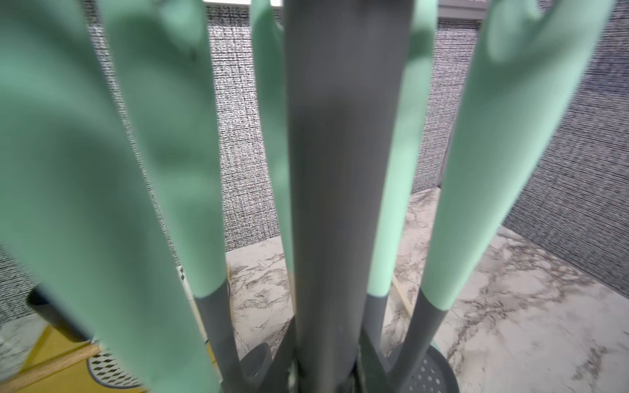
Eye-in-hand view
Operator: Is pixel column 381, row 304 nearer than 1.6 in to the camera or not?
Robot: no
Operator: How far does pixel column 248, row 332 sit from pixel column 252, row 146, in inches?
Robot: 13.6 in
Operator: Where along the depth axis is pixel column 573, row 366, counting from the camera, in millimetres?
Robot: 340 mm
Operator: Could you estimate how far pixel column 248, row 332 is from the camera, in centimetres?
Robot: 37.9 cm
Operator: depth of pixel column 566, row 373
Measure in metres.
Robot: 0.333 m
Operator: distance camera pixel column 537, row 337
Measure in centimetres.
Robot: 37.4 cm
